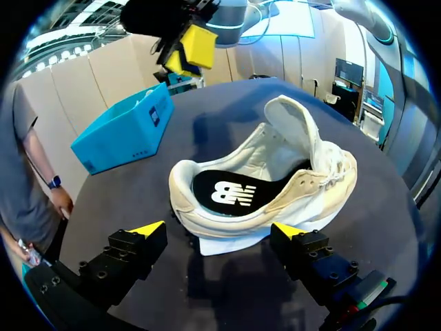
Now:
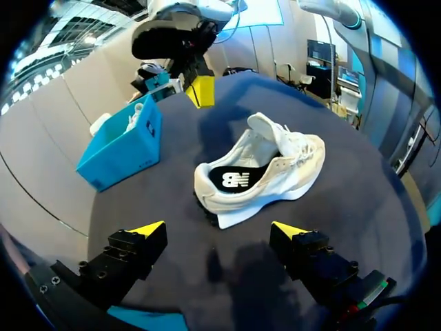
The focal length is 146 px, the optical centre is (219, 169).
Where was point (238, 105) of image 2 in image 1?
[255, 109]
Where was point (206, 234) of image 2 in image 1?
[182, 256]
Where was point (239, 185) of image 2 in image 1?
[237, 202]
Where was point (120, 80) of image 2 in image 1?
[144, 70]
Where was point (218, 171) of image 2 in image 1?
[210, 177]
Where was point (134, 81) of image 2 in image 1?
[157, 73]
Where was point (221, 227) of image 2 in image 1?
[203, 253]
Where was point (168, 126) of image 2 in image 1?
[176, 119]
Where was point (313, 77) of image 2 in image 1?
[338, 97]
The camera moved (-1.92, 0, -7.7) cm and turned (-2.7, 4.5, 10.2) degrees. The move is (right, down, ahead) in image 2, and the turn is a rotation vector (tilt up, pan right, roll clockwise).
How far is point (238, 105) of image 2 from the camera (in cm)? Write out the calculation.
In image 1: (255, 109)
Lens distortion: too large to triangulate
Depth ≈ 53.7 cm
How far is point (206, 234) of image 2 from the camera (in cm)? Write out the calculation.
In image 1: (182, 256)
Lens distortion: too large to triangulate
Depth ≈ 25.6 cm
